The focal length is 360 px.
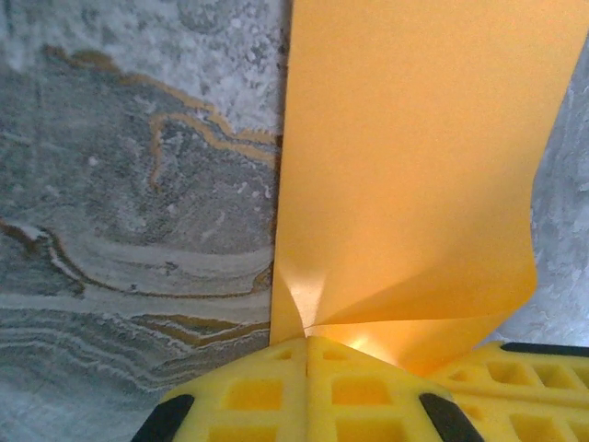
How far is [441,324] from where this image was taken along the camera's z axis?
11.1 cm

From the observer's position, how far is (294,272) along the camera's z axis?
0.260 feet

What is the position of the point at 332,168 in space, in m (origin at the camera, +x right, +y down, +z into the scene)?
(0.007, -0.011, 0.073)

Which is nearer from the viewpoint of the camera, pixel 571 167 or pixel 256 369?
pixel 256 369

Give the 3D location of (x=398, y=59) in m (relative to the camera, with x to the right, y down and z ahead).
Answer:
(0.020, -0.032, 0.071)

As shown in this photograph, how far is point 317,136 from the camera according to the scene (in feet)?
0.224

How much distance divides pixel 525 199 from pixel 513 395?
0.207 ft

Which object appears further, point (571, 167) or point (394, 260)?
point (571, 167)

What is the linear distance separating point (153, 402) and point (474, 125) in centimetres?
9.9

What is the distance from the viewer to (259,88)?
5.9 centimetres

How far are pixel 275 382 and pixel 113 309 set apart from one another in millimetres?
33

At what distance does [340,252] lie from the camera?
0.084 meters

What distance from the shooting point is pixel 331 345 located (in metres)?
0.083

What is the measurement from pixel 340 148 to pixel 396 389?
4.6 centimetres

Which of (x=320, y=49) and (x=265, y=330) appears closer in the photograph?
(x=320, y=49)

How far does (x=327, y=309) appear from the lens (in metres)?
0.090

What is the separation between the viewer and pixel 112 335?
0.063 metres
